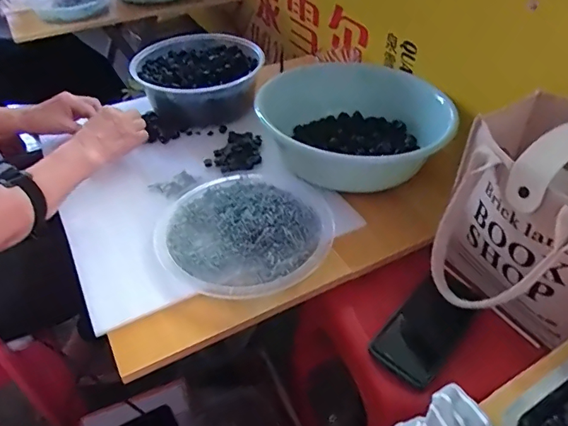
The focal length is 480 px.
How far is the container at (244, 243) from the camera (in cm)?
65.7
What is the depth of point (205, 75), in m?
0.847
